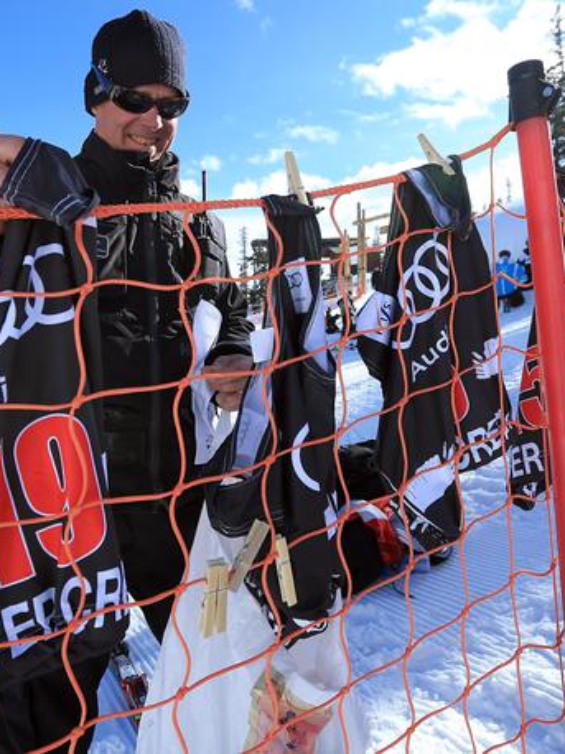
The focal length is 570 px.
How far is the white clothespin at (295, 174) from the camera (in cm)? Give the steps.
Opposite edges: (287, 150), (305, 204)
Actual size ≈ 13.0 cm
Size in pixels = √((305 - 287)² + (204 - 150)²) = 57 px
Distance from the camera = focal length · actual size / size in pixels = 570 · 13.0 / 57 = 130.0 cm
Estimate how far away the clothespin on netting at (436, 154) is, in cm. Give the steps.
Opposite edges: (416, 136), (454, 174)
Actual size ≈ 12.8 cm
Size in pixels = √((454 - 416)² + (174 - 136)²) = 54 px
Distance from the camera = focal length · actual size / size in pixels = 570 · 12.8 / 54 = 135.1 cm
